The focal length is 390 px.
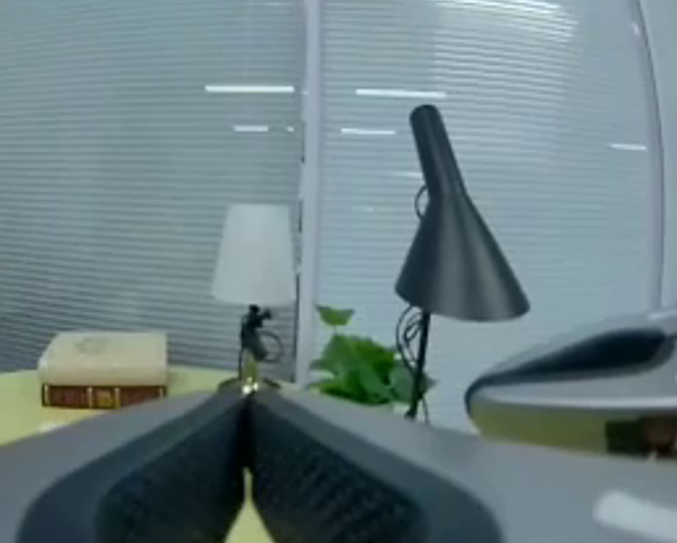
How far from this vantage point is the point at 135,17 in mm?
847

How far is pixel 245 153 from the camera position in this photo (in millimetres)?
945

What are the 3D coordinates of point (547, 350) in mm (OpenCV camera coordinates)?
(101, 40, 194)

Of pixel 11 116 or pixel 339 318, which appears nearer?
pixel 339 318

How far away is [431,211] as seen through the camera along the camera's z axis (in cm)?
45.6

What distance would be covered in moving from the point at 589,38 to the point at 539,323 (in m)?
0.862

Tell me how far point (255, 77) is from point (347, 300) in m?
0.627

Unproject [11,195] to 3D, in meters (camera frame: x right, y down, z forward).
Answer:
(-0.922, -0.186, 0.865)

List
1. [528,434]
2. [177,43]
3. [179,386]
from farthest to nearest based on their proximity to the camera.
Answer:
[177,43], [179,386], [528,434]

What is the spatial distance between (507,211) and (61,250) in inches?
48.10

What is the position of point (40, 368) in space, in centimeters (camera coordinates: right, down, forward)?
(-49.1, 19.1, 55.7)

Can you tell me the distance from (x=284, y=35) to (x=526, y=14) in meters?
0.725

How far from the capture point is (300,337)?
1016mm

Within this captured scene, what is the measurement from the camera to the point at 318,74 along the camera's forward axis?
0.943m

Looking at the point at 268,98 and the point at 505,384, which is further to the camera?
the point at 268,98

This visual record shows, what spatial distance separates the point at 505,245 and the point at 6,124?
1.468m

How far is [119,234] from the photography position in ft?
3.041

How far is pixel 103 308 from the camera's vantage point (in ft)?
3.106

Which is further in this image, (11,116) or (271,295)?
(11,116)

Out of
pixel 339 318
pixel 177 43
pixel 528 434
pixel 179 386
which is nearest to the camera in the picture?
pixel 528 434

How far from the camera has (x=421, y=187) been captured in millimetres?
1027

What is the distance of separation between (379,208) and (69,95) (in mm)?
915

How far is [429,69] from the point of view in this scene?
989 millimetres
